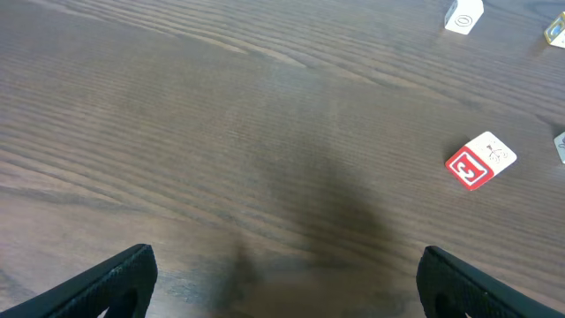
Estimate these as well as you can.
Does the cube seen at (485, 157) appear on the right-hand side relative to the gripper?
Yes

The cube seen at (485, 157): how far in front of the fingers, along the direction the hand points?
That'd be 0.120 metres.

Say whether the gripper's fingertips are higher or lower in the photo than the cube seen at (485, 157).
The gripper's fingertips are lower in the photo.

